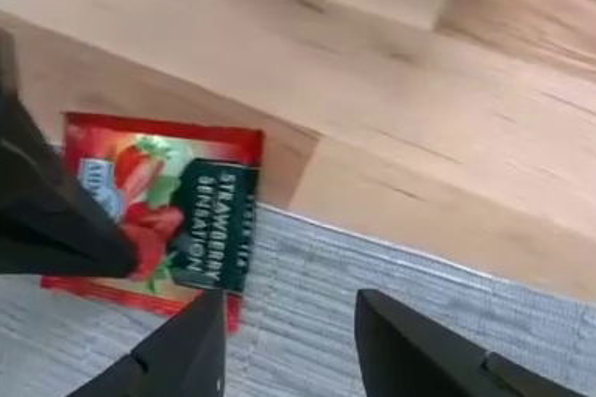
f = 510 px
Side offset from my fingertips to the sachet located at (188, 213)? In millimeters, please. Leave out the unit. Positive means left.

+31

Would a 30 mm advance of the TCP along its approach vector fall short of the sachet located at (188, 213)? Answer yes or no.

Yes.

